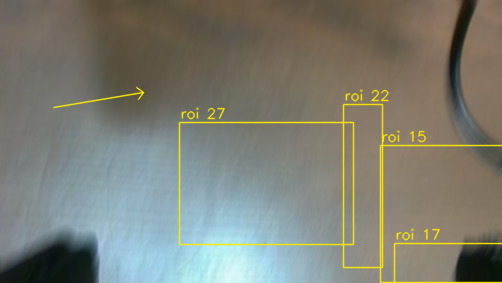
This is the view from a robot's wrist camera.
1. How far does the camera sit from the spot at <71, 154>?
17.8 cm
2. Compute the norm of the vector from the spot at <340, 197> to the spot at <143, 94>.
10.4 cm
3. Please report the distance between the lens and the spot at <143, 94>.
17.7 cm
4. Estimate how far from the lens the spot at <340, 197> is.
19.8 cm
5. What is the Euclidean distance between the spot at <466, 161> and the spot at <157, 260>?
16.2 cm
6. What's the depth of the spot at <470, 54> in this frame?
19.3 cm
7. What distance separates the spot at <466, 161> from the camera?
20.4 cm
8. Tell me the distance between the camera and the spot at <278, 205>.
19.5 cm
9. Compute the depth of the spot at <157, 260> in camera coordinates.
19.3 cm
